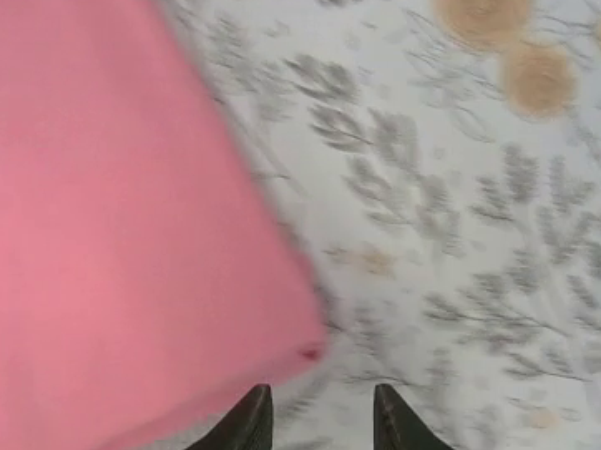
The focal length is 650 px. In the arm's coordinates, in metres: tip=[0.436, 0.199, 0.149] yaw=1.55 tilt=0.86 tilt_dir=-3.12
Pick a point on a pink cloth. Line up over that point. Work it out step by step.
Pink cloth: pixel (48, 273)
Spot straight below the gripper: (341, 354)
Error right in the picture ≈ -0.120 m
Error up in the picture ≈ 0.035 m
Picture right, in the arm's axes = (cos(yaw), sin(yaw)) = (cos(1.55), sin(1.55)) = (0.021, 1.000)
Picture up, in the arm's axes = (-sin(yaw), cos(yaw)) = (-1.000, 0.021)
Move = error right × picture right + error up × picture up = -0.120 × (0.021, 1.000) + 0.035 × (-1.000, 0.021) = (-0.038, -0.119) m
Target = tip + move = (0.436, 0.199) + (-0.038, -0.119) = (0.398, 0.080) m
Distance to move = √((-0.038)² + (-0.119)²) = 0.125 m
Lined up before the move (within 0.02 m)? 0.125 ≥ 0.02, so no
